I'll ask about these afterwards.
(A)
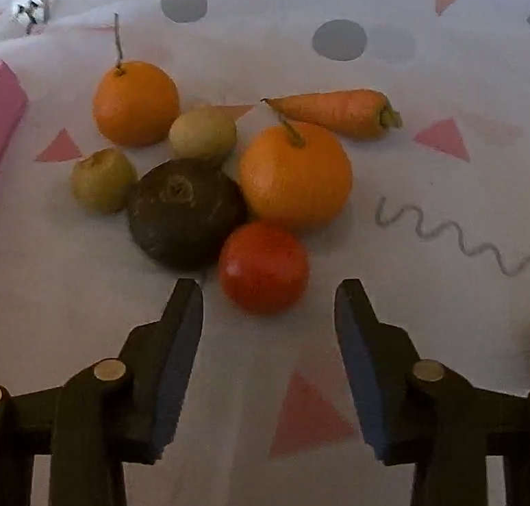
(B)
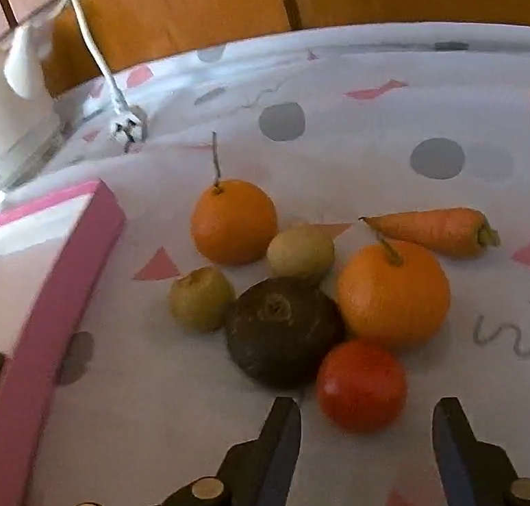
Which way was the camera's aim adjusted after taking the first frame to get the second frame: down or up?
up
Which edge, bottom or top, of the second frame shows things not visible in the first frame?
top
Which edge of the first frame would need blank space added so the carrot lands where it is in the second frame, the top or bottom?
top
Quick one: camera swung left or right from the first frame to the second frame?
left
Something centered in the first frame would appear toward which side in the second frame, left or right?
right
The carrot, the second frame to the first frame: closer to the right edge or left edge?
left edge
